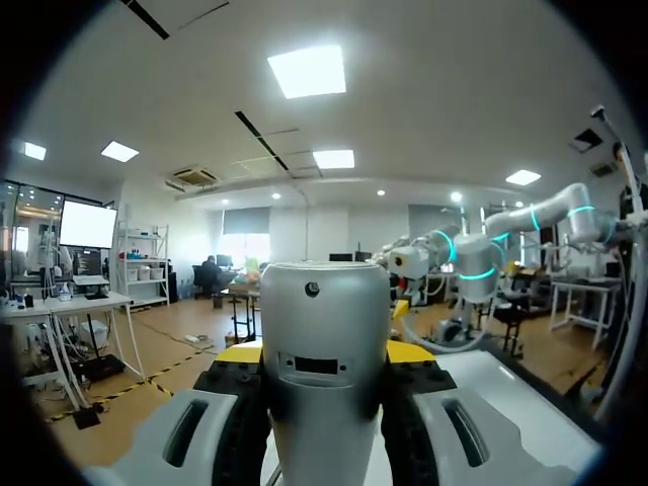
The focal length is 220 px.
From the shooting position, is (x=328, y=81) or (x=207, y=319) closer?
(x=328, y=81)

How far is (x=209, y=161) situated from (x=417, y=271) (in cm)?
357.6

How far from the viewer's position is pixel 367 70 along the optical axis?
4.410 feet

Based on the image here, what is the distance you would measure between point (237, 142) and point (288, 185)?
164.4 cm

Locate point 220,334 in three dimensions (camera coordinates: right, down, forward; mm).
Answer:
(-1515, 1180, 2559)

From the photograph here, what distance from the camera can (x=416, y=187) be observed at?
3946mm

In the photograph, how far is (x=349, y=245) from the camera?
16.359ft

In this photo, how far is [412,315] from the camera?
3.667 metres

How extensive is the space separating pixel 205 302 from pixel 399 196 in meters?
5.118

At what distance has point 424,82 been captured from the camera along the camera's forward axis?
54.13 inches

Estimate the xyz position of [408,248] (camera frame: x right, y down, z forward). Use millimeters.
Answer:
(184, -4, 473)

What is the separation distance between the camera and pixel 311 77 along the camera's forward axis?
4.543 ft

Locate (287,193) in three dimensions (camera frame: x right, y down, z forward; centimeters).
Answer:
(-89.8, -121.6, 446.1)

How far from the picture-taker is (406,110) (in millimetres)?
1863

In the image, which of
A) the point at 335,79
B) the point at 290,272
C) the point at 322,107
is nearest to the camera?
the point at 290,272

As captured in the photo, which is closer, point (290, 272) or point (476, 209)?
point (290, 272)

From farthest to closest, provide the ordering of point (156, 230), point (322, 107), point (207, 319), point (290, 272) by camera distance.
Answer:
point (156, 230)
point (207, 319)
point (322, 107)
point (290, 272)

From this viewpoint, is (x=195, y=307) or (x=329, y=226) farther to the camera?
(x=329, y=226)

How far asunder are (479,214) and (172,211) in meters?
7.627

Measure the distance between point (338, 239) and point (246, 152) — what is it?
2.914 m

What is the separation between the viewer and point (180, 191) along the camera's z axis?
400.6 centimetres

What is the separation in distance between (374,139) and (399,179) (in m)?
1.389

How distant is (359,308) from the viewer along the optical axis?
0.074m
